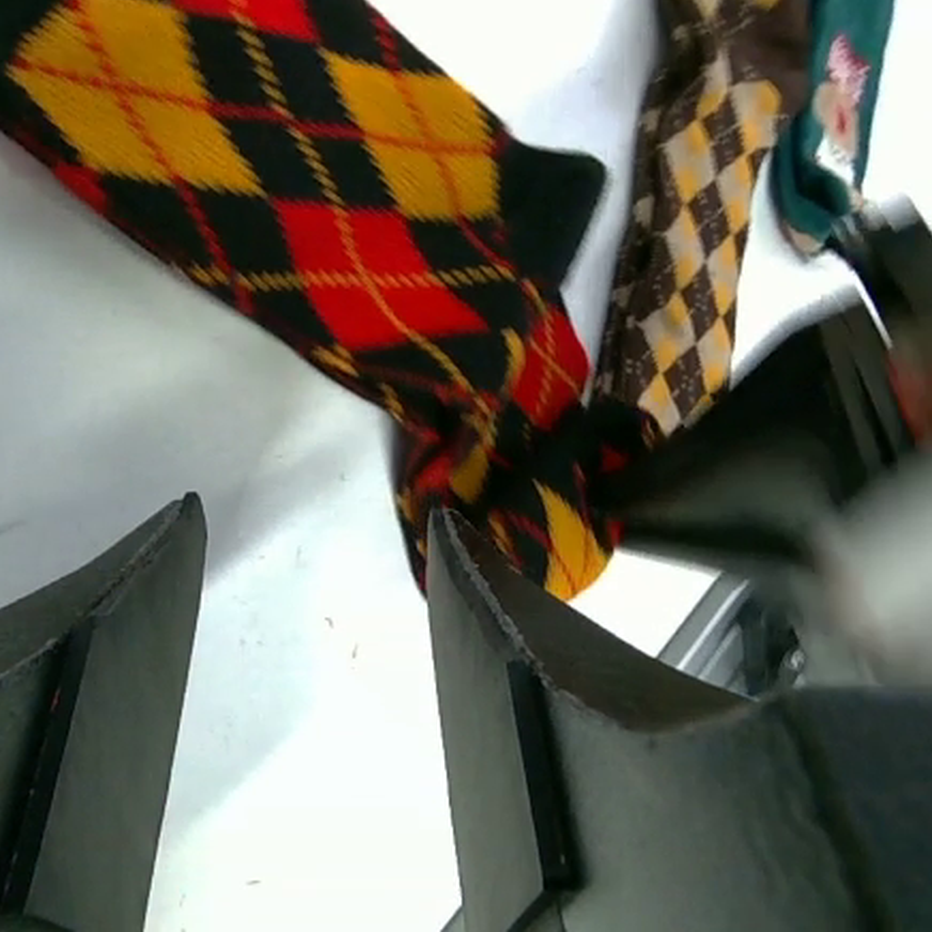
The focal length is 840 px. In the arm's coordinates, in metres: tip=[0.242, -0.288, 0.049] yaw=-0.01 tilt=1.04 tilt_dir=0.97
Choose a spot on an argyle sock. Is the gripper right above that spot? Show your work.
Argyle sock: pixel (727, 82)
Spot straight below the gripper: (199, 496)
Offset right in the image ≈ 0.200 m
Offset up in the image ≈ 0.126 m
Image right, in the arm's axes = (cos(yaw), sin(yaw)) = (cos(-0.01), sin(-0.01)) = (1.000, -0.010)
Image up, in the arm's axes = (-sin(yaw), cos(yaw)) = (0.010, 1.000)
Move = offset right × image right + offset up × image up = 0.200 × (1.000, -0.010) + 0.126 × (0.010, 1.000) = (0.201, 0.124) m
Target = tip + move = (0.242, -0.288) + (0.201, 0.124) = (0.443, -0.164) m
Length of the move = √(0.201² + 0.124²) = 0.236 m
Lined up (within 0.02 m)? 0.236 ≥ 0.02, so no
